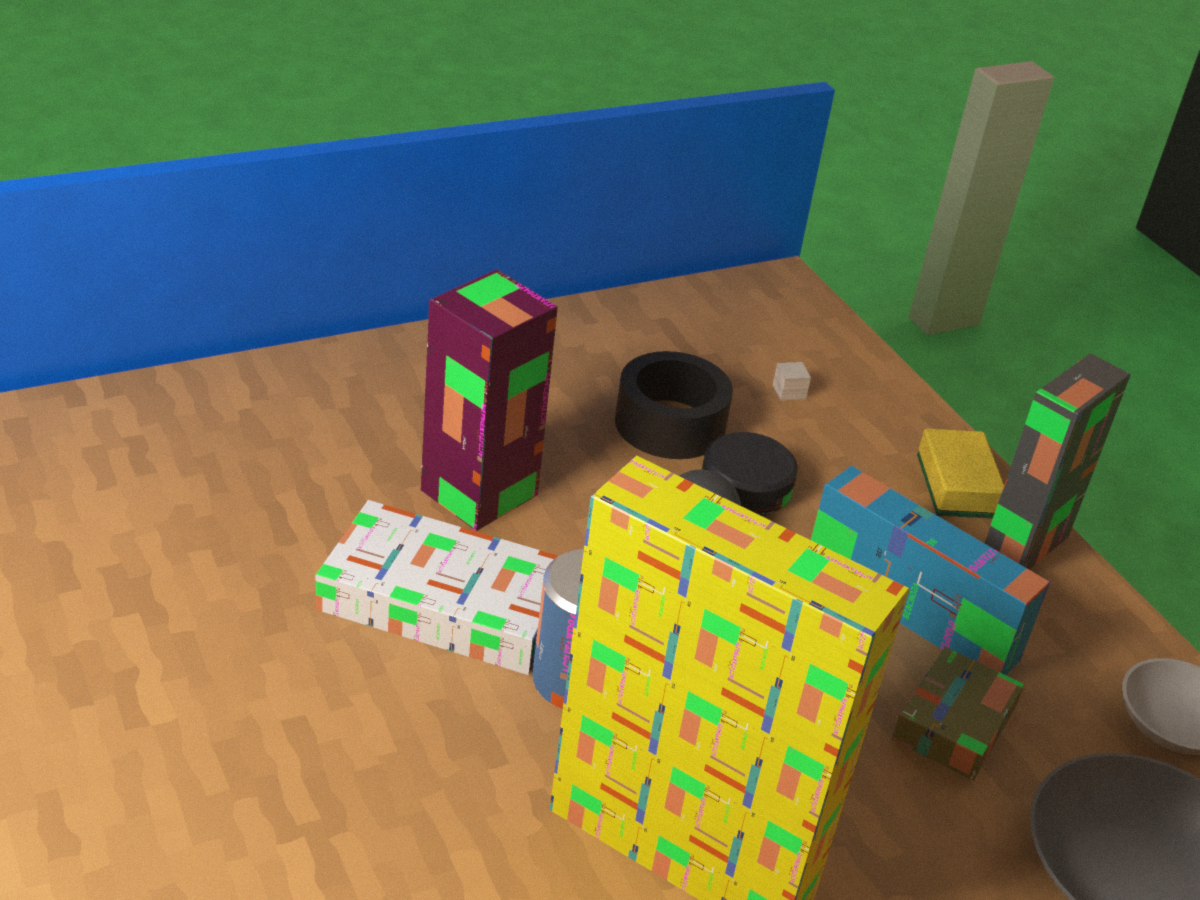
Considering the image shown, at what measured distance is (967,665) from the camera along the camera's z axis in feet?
4.126

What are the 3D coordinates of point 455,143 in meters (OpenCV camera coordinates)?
(-0.138, -0.292, 1.513)

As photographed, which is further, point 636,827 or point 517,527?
point 517,527

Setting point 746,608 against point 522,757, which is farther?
point 522,757

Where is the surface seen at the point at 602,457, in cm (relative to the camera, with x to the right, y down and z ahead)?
(0.2, 0.7, 146.4)

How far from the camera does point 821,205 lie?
3223mm

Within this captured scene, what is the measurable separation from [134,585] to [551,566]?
35.0 cm

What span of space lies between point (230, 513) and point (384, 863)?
15.21 inches

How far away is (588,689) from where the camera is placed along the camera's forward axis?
1046mm

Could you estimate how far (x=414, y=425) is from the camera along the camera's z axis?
4.828 feet

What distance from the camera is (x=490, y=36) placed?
3696mm

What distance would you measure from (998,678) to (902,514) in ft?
0.498

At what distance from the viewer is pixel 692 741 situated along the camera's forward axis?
3.324 ft

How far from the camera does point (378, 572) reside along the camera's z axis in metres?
1.255

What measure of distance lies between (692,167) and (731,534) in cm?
79.6

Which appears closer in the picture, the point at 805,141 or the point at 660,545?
the point at 660,545

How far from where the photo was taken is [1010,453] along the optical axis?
262.4cm

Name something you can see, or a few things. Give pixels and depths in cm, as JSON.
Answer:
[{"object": "box", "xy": [958, 712], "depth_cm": 121.6}]
